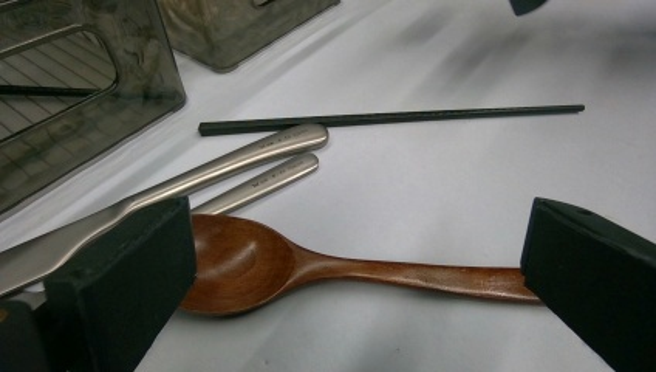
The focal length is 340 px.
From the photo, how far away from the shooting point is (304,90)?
22.4cm

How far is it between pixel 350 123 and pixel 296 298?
0.359 ft

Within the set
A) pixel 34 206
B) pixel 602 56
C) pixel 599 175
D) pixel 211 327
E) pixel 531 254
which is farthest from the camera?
pixel 602 56

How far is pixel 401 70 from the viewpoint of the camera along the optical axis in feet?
0.799

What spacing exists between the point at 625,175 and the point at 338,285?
6.89 inches

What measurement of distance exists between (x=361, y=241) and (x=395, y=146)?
0.066 meters

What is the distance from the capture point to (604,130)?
0.210 meters

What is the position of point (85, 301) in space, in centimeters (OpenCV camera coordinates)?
(-3.6, 1.7, 5.0)

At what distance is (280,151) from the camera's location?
0.181 meters

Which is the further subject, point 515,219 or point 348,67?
point 348,67

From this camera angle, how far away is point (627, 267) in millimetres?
60

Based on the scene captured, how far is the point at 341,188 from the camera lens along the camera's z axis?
17.4 cm

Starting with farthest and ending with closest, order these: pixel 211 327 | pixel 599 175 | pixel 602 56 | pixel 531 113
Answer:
pixel 602 56
pixel 531 113
pixel 599 175
pixel 211 327

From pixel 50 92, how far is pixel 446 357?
0.852 feet

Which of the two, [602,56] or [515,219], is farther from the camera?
[602,56]

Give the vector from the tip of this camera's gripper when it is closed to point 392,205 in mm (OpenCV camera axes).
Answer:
(22, 2, 55)

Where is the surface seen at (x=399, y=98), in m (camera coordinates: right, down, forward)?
(0.048, -0.058, 0.223)

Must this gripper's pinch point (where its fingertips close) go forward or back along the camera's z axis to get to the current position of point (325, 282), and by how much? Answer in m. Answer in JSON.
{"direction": "forward", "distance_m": 0.028}

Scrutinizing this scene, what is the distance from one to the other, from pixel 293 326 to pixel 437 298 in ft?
0.197

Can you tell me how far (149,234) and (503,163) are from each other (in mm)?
184

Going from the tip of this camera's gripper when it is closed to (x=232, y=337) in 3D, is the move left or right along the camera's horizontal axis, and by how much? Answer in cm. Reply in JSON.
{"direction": "left", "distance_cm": 4.6}

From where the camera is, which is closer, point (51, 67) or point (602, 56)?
point (51, 67)

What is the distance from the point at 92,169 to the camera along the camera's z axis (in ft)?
0.572

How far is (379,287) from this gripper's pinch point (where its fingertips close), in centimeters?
4.7

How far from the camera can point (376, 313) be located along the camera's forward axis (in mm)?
135

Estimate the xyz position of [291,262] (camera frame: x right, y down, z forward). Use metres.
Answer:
(-0.015, 0.031, 0.134)

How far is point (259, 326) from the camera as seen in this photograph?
13.0cm
